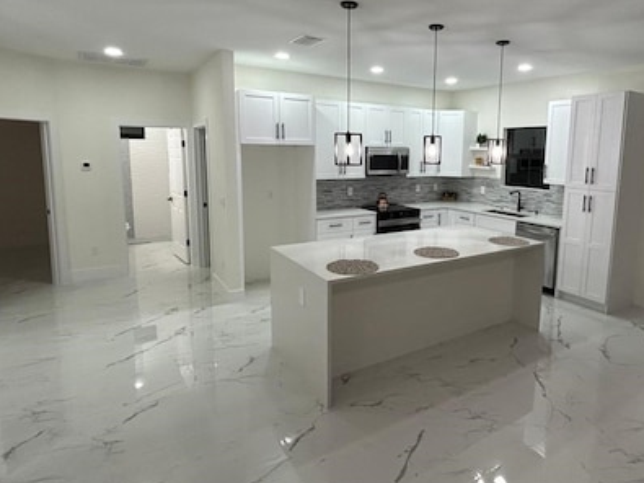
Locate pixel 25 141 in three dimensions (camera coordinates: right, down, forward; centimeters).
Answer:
(-507, -180, 842)

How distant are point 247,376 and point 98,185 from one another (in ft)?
12.7

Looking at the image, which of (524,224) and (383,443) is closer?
(383,443)

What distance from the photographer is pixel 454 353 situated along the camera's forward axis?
3736 mm

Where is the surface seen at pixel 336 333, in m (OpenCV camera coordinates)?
(0.14, 0.70, 3.47)

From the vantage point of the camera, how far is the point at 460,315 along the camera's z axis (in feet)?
13.0

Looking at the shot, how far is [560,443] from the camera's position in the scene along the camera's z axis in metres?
2.54

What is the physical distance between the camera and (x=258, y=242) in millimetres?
6057

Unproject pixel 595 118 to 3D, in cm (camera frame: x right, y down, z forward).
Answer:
(299, -134, 427)

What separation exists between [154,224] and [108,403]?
607 centimetres

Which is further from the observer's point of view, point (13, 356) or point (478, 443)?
point (13, 356)

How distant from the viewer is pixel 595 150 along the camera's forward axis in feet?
14.2

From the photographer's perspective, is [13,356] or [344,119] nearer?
[13,356]

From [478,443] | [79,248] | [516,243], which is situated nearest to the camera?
[478,443]

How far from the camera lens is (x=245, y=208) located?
231 inches

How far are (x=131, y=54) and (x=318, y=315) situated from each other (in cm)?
381

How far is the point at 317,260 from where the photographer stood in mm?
3349

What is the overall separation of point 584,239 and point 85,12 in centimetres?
516

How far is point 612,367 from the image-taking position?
3.33 m

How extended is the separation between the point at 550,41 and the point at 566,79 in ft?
6.02

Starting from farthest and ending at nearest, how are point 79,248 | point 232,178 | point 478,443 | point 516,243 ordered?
point 79,248, point 232,178, point 516,243, point 478,443

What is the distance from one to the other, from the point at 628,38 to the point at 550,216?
2.63 m

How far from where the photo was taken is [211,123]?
17.6 feet
